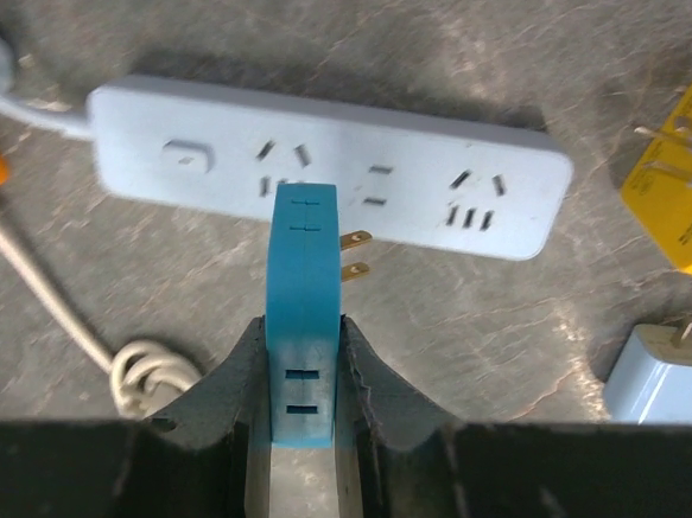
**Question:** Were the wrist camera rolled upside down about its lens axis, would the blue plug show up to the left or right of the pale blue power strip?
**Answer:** Right

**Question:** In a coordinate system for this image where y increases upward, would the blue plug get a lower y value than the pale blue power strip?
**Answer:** Yes

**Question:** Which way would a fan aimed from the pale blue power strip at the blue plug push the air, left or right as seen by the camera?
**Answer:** Left

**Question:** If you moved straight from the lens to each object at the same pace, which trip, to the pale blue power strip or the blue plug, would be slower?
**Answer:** The pale blue power strip

